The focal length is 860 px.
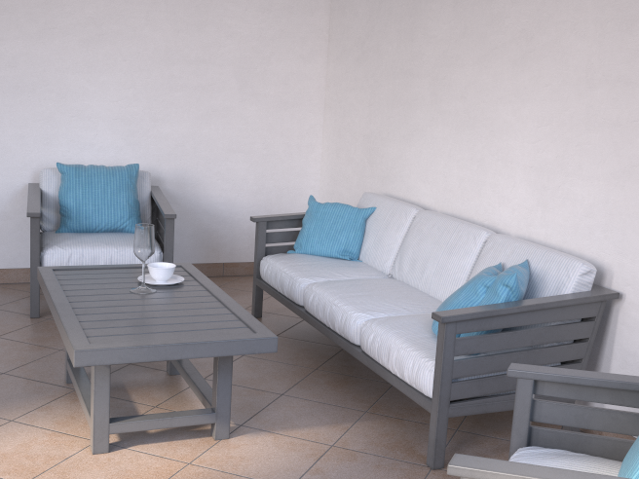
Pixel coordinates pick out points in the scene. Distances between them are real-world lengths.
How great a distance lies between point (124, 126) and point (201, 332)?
282 cm

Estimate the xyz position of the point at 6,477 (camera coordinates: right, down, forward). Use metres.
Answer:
(-1.06, 0.81, 2.96)

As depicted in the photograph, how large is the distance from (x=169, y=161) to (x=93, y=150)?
0.49 meters

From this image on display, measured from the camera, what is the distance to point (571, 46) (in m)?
3.66

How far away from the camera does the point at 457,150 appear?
4509mm

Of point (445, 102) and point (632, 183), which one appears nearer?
point (632, 183)

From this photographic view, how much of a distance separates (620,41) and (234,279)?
3.33 metres

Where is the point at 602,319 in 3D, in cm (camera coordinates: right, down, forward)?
(116, 33, 351)

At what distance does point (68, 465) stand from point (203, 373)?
109 centimetres

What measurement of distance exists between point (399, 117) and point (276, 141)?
48.2 inches

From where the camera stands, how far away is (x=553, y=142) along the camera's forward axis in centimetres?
378

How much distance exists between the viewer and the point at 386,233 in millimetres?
4685

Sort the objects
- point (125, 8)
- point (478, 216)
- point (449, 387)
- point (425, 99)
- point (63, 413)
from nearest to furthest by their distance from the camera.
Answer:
1. point (449, 387)
2. point (63, 413)
3. point (478, 216)
4. point (425, 99)
5. point (125, 8)

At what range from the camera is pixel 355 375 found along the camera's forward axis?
13.7 ft

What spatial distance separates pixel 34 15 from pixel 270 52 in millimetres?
1521

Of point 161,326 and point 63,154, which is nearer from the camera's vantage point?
point 161,326

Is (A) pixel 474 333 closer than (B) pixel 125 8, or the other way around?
(A) pixel 474 333

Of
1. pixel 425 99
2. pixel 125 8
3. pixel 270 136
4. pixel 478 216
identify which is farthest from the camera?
pixel 270 136

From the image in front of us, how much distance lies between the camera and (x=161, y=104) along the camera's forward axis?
5676 millimetres

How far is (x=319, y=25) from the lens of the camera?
236 inches

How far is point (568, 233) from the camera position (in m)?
3.70

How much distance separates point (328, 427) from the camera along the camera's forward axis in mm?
3532

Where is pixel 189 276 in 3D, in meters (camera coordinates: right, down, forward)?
(-0.60, 0.17, 3.98)
